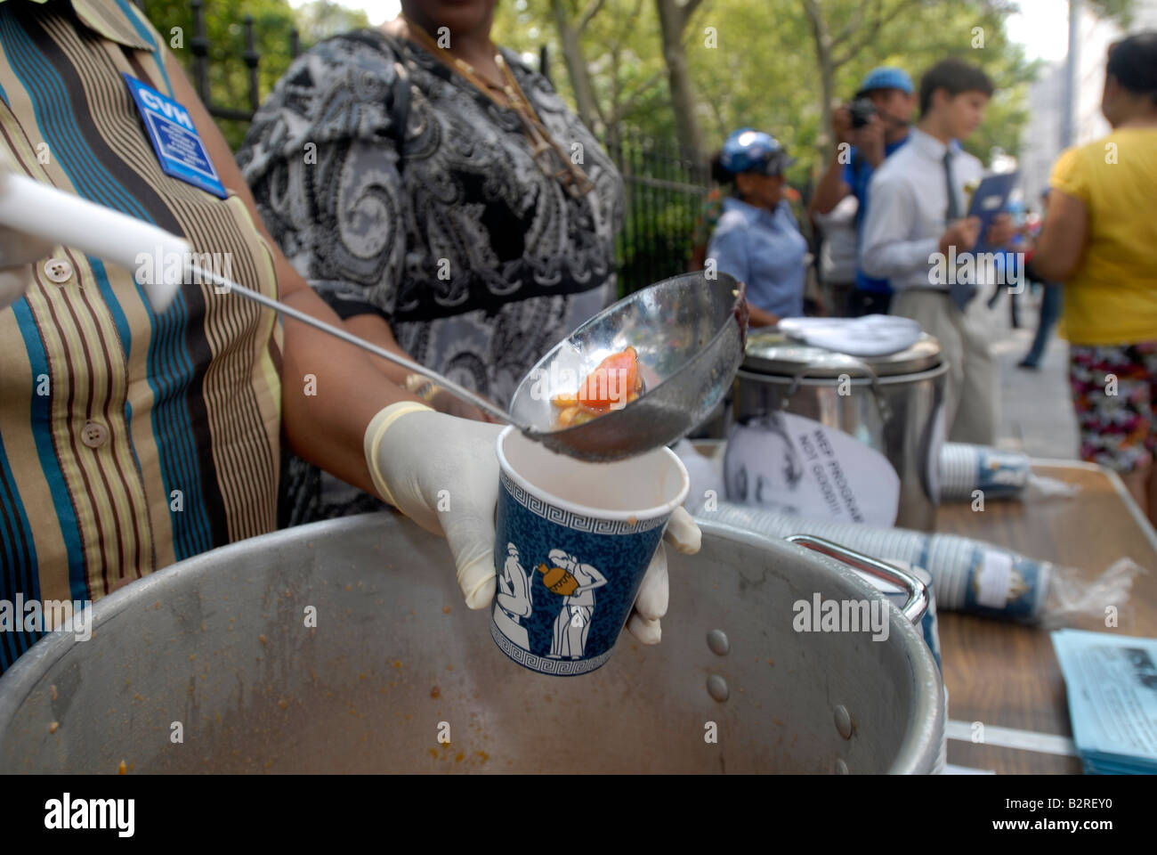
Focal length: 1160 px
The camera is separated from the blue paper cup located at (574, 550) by 49.0 centimetres.
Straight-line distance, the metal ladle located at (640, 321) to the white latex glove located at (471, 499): 11.9 centimetres.
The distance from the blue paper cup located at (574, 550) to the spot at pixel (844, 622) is 12.6 centimetres.
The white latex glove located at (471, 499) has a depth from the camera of 54.7 centimetres.
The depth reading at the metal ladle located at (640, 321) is 56.7 centimetres.
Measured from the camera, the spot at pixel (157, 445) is 58.6 centimetres away.
